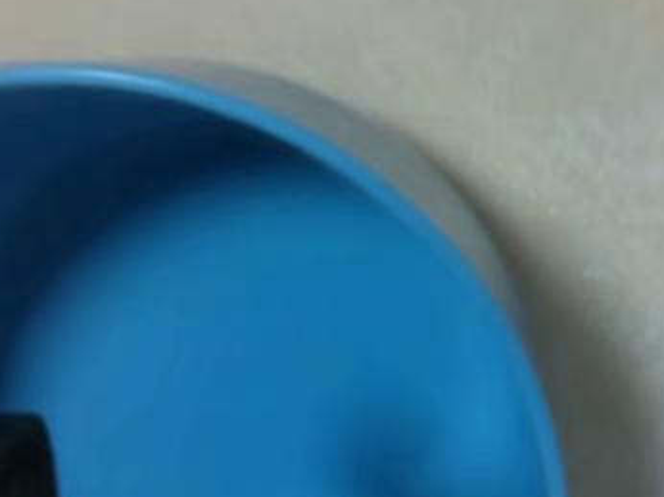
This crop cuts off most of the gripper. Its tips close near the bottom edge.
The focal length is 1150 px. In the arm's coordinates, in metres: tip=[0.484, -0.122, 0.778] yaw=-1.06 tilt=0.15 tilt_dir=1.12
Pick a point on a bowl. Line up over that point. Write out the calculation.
Bowl: at (250, 311)
Spot straight below the gripper: (520, 269)
Offset right in the picture ~ -0.045 m
Offset up in the picture ~ -0.008 m
Picture right, in the arm's axes = (cos(yaw), sin(yaw)) = (cos(-1.06), sin(-1.06)) = (0.489, -0.872)
Picture up, in the arm's axes = (-sin(yaw), cos(yaw)) = (0.872, 0.489)
Move = offset right * picture right + offset up * picture up = -0.045 * (0.489, -0.872) + (-0.008) * (0.872, 0.489) = (-0.029, 0.035) m
Goal = tip + move = (0.484, -0.122) + (-0.029, 0.035) = (0.455, -0.087) m
Distance to move = sqrt((-0.029)**2 + 0.035**2) = 0.045 m
Lined up before moving (within 0.02 m)? 0.045 >= 0.02, so no
